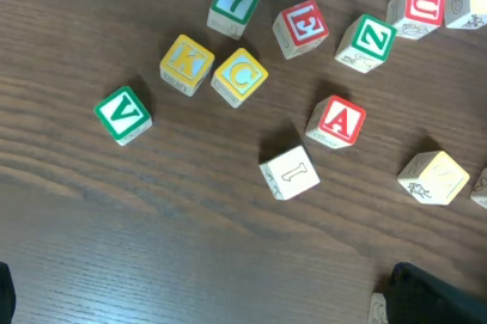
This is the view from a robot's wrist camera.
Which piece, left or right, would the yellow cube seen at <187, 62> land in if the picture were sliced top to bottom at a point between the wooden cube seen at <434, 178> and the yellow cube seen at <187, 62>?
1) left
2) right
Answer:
1
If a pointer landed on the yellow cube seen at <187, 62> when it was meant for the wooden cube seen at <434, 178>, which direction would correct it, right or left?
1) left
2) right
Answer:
2
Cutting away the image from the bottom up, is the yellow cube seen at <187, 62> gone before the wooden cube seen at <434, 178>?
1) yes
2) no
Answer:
2
